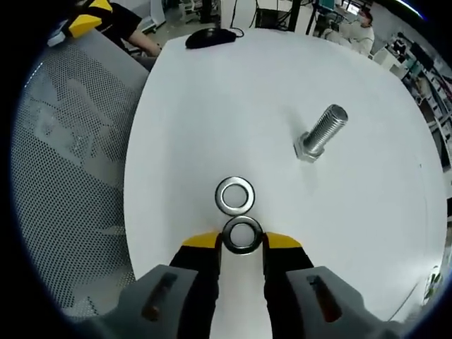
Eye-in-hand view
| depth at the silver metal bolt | 13.3 centimetres |
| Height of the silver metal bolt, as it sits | 6.8 centimetres |
